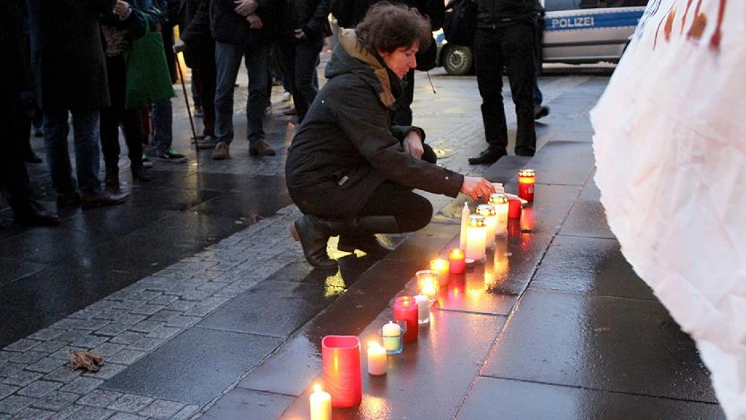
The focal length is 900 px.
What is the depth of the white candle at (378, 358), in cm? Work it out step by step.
Edge pixels: (376, 341), (378, 376)
Actual size ~ 13.1 cm
Size in the image = sqrt((378 - 376)**2 + (376 - 341)**2) = 35 px
Depth = focal length * actual size / size in the image = 900 * 13.1 / 35 = 336.9 cm
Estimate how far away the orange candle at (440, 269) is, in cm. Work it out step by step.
Edge pixels: (441, 258), (441, 285)
Actual size ~ 13.1 cm
Size in the image = 285 - 258 = 27 px
Depth = focal length * actual size / size in the image = 900 * 13.1 / 27 = 436.7 cm
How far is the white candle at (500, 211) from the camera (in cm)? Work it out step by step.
Edge pixels: (496, 192), (506, 234)
Actual size ~ 24.5 cm
Size in the image = sqrt((506 - 496)**2 + (234 - 192)**2) = 43 px
Depth = focal length * actual size / size in the image = 900 * 24.5 / 43 = 512.8 cm
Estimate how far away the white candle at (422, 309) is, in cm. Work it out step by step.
Edge pixels: (421, 294), (425, 324)
Actual size ~ 13.0 cm
Size in the image = sqrt((425 - 421)**2 + (324 - 294)**2) = 30 px
Depth = focal length * actual size / size in the image = 900 * 13.0 / 30 = 390.0 cm
